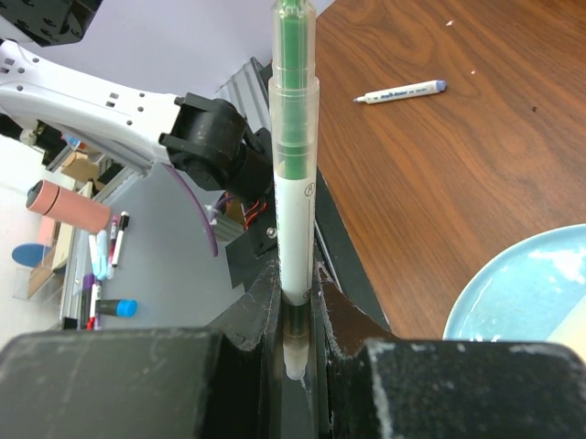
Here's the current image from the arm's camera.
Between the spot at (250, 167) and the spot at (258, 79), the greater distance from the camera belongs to the spot at (258, 79).
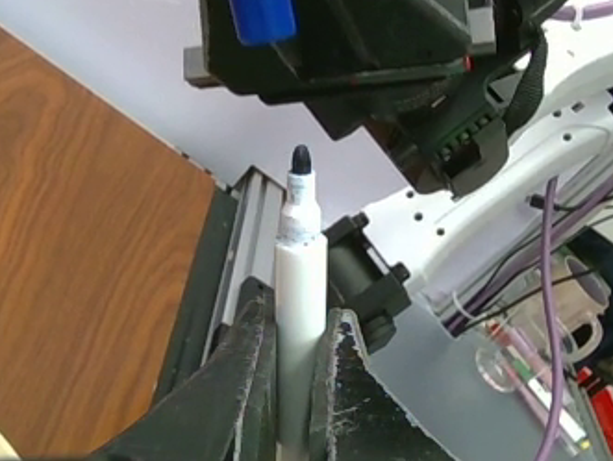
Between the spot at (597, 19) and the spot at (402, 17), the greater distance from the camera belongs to the spot at (597, 19).
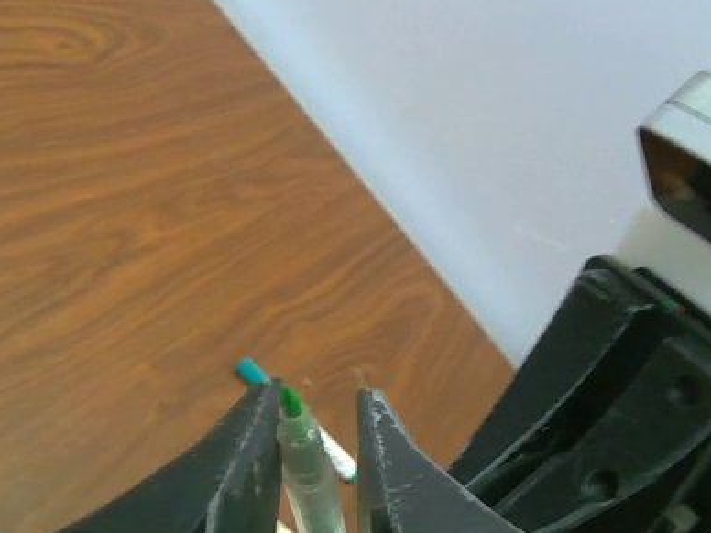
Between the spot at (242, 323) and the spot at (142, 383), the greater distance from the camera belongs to the spot at (242, 323).
